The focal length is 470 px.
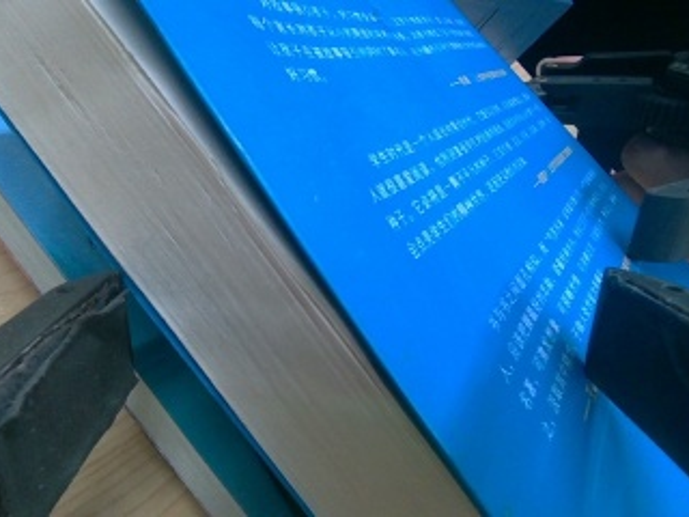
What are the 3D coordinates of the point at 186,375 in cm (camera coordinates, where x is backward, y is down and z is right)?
(-11.9, 3.1, -4.1)

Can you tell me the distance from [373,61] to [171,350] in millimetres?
81

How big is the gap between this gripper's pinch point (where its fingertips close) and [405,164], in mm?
39

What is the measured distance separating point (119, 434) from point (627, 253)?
168 millimetres

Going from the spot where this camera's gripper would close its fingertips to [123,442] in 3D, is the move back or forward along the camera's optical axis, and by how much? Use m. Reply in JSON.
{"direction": "forward", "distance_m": 0.019}

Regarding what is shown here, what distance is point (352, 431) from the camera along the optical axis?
7.2 centimetres

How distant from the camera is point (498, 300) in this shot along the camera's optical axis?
8.2 centimetres

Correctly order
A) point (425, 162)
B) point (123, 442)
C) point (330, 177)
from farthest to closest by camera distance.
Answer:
point (123, 442) > point (425, 162) > point (330, 177)

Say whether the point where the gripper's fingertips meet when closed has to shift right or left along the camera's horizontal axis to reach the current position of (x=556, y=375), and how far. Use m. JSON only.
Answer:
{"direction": "right", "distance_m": 0.036}

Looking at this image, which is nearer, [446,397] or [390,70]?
[446,397]

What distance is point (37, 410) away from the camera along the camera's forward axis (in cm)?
5.8

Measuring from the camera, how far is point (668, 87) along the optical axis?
20.3 centimetres

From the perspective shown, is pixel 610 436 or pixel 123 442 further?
pixel 123 442

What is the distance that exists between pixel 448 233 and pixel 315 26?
4.6 centimetres

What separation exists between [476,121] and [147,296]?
0.091 m

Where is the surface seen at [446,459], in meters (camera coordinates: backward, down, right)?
(-0.065, 0.028, 0.014)

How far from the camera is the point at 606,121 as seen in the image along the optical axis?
0.222 meters

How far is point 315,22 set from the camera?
89 mm

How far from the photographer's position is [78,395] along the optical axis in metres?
0.067

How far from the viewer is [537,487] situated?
73mm

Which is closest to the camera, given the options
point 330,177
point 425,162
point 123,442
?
point 330,177

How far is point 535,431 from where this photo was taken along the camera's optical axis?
0.260 ft

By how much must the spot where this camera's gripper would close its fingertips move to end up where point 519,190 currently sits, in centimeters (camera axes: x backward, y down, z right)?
(-0.1, -2.4, 4.1)

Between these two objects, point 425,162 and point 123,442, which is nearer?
point 425,162

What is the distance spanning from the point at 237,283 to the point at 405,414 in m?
0.031

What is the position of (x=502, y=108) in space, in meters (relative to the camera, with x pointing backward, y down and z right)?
(-0.148, -0.046, 0.049)
